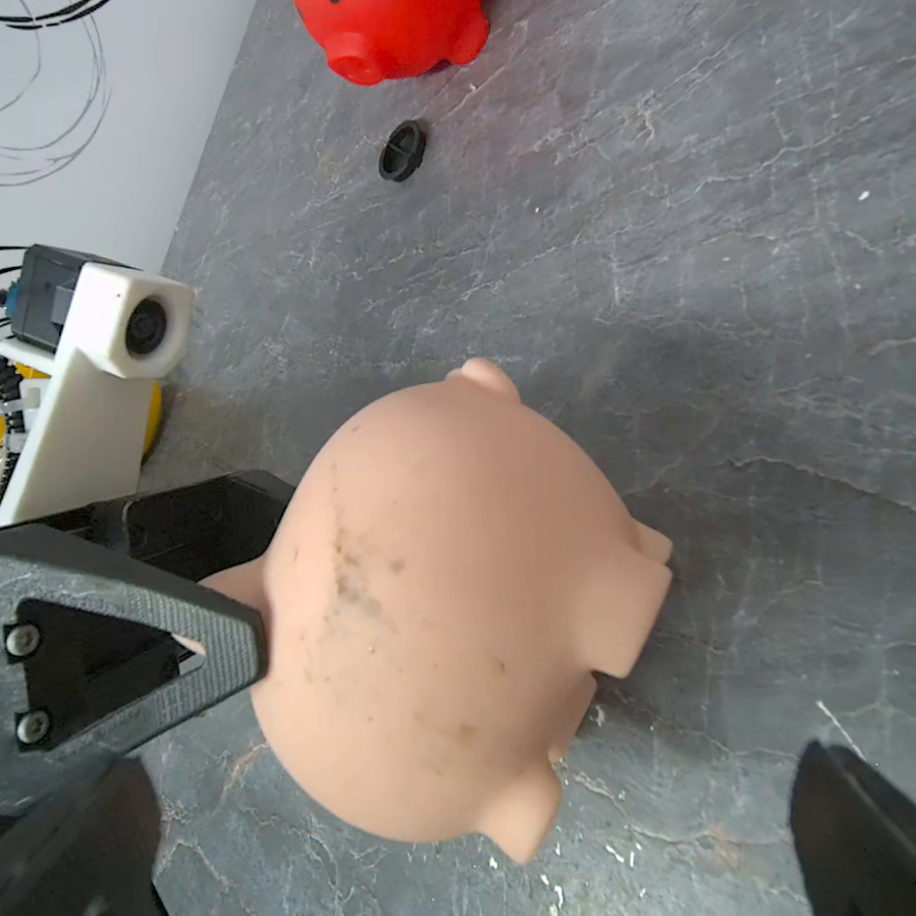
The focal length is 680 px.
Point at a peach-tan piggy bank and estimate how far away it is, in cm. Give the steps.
Pixel: (462, 577)
Endpoints: (308, 791), (591, 461)
Apparent span = √((591 - 308)² + (791 - 461)²) = 435 px
True span ≈ 9.9 cm
Distance = focal length × true span / apparent span = 680 × 9.9 / 435 = 15.5 cm
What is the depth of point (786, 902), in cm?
17.1
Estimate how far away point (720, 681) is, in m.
0.197
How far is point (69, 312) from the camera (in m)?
0.214
